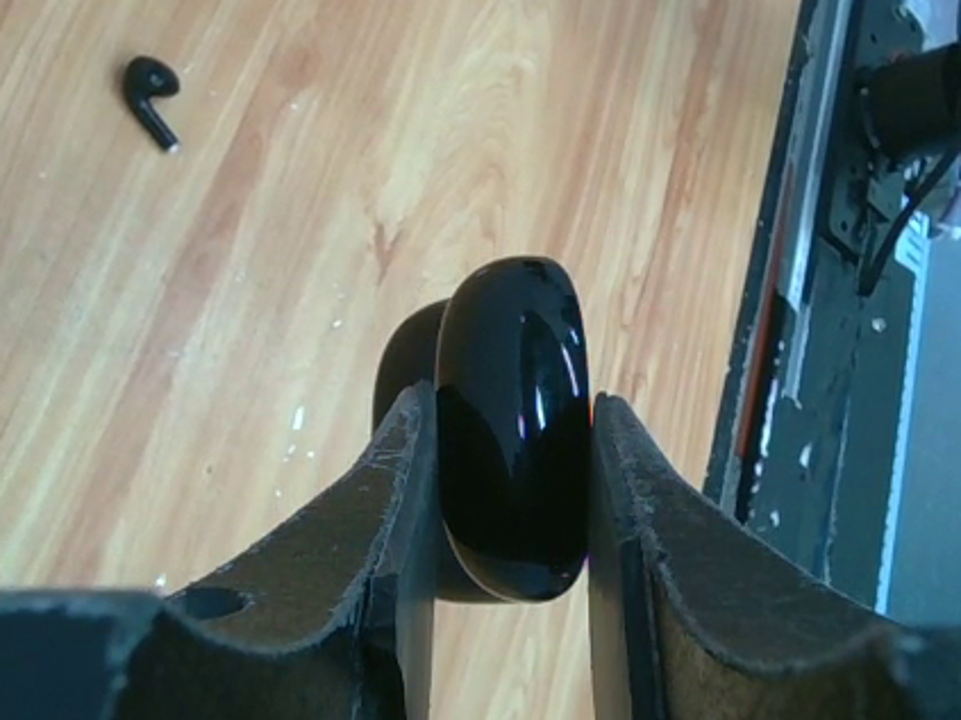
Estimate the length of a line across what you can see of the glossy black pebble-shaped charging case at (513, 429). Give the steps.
Real size ≈ 5.0 cm
Edge pixels: (507, 257), (519, 600)
Size in the image = √((519 − 507)² + (600 − 257)²) = 343 px
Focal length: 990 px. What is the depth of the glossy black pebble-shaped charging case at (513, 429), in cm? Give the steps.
Depth = focal length × real size ÷ size in the image = 990 × 5.0 ÷ 343 = 14.4 cm
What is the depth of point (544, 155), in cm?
44.6
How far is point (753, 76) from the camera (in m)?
0.557
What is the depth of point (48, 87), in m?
0.312
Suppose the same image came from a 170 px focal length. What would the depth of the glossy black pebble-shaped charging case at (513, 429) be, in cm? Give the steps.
Depth = focal length × real size ÷ size in the image = 170 × 5.0 ÷ 343 = 2.5 cm
